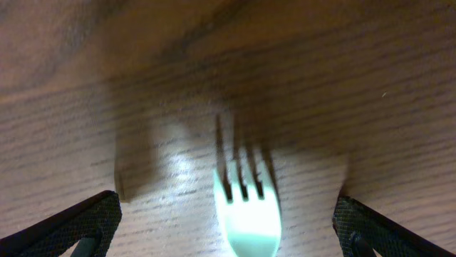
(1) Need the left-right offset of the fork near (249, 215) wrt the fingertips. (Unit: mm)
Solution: right 11 mm
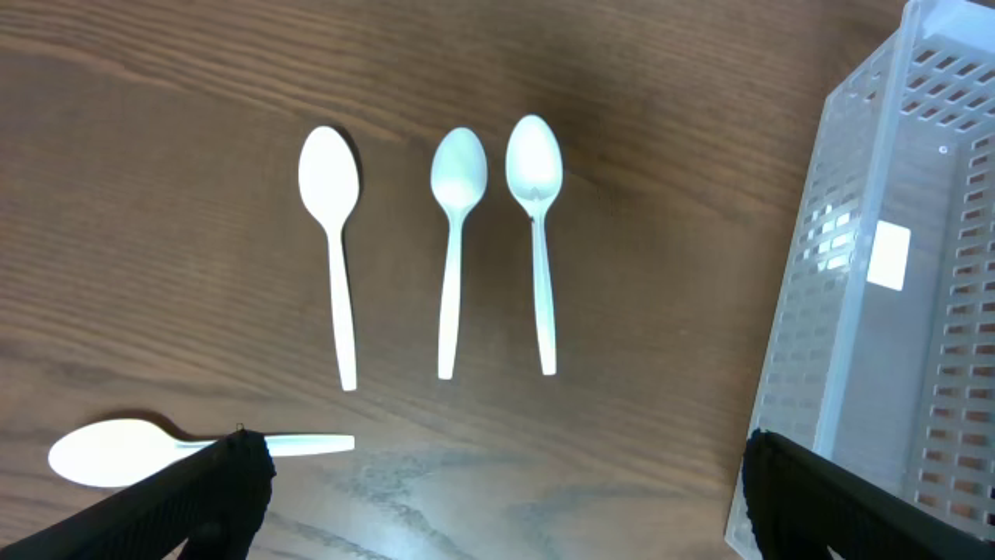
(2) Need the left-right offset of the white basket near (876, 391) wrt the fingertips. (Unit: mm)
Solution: right 246 mm
